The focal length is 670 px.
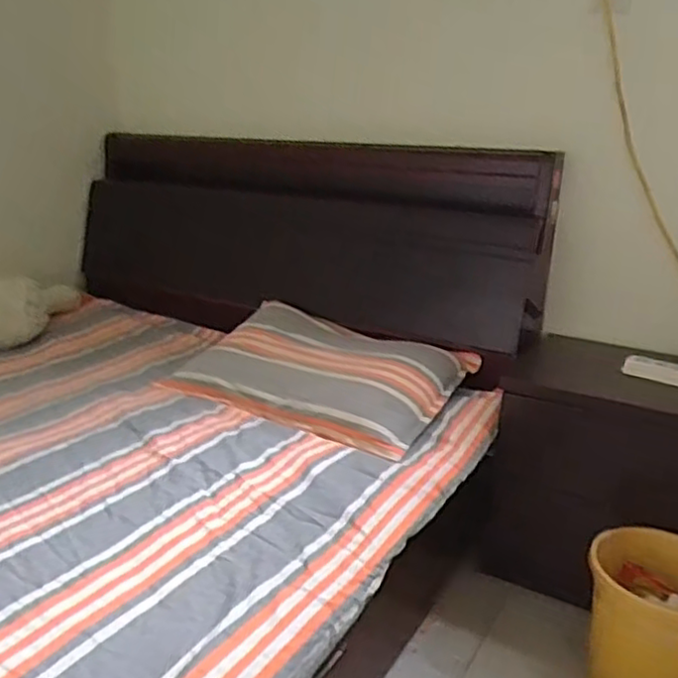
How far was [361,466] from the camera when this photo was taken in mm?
1254

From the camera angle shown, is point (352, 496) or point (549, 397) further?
point (549, 397)

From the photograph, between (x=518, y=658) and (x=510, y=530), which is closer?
(x=518, y=658)

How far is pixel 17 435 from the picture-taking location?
136.1cm

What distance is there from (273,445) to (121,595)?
471 mm

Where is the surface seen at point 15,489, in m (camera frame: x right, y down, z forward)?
(-0.541, 0.251, 1.117)

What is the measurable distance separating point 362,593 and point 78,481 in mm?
535

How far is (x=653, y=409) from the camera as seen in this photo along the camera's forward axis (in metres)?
1.395

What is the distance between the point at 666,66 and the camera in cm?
155.7

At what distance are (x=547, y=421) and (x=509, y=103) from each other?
82.8 centimetres

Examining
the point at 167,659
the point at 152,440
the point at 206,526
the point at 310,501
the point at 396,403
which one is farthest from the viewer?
the point at 396,403

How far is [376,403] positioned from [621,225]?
0.680m

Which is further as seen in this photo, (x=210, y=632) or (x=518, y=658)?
(x=518, y=658)

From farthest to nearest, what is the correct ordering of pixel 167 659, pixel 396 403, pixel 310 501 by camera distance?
pixel 396 403
pixel 310 501
pixel 167 659

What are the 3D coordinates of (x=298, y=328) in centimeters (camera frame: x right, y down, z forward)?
(-10.8, -2.8, 179.7)

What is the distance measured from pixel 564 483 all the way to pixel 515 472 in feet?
0.350

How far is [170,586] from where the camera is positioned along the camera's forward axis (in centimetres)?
91.5

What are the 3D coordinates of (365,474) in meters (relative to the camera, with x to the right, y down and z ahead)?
(0.049, 0.250, 1.235)

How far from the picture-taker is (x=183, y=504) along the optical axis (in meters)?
1.080

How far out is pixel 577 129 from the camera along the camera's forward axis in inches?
62.55

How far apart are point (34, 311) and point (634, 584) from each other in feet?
5.501

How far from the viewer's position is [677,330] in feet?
4.728

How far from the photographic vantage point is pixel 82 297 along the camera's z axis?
7.106 feet
